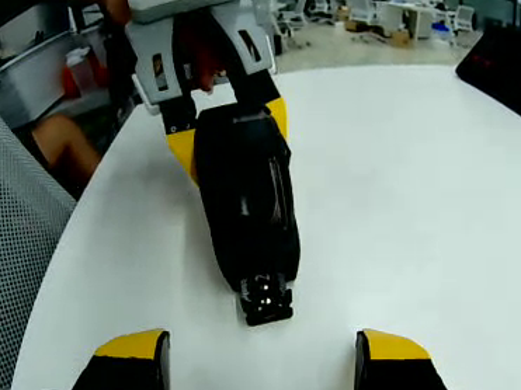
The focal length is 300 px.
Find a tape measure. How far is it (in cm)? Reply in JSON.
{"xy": [247, 199], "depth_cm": 13.6}
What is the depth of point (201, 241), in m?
0.194
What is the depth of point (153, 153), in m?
0.307
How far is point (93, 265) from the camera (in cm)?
18.4
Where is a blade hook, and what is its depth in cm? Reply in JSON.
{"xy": [268, 299], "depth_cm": 14.2}
